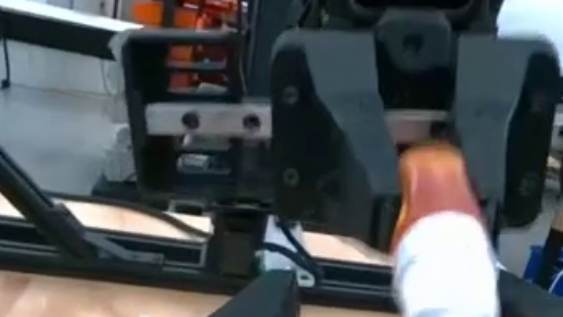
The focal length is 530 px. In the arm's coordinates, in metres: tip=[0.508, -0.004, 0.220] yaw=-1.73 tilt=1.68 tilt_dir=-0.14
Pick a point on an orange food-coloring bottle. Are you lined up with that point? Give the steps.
Orange food-coloring bottle: pixel (445, 261)
Where the gripper would land if lowered straight down: (383, 281)
Offset right in the picture ~ 0.005 m
Offset up in the picture ~ -0.024 m (measured in the arm's xy plane; from this camera angle, the point appears above the landing spot)
Picture right, in the arm's axes = (cos(yaw), sin(yaw)) = (cos(-1.73), sin(-1.73)) = (-0.159, -0.987)
Picture up, in the arm's axes = (-sin(yaw), cos(yaw)) = (0.987, -0.159)
Move = offset right * picture right + offset up * picture up = 0.005 * (-0.159, -0.987) + (-0.024) * (0.987, -0.159) = (-0.024, -0.001) m
New position = tip + move = (0.508, -0.004) + (-0.024, -0.001) = (0.484, -0.005) m
Distance to move = sqrt((-0.024)**2 + (-0.001)**2) = 0.024 m
Lined up (within 0.02 m)? 0.024 >= 0.02, so no
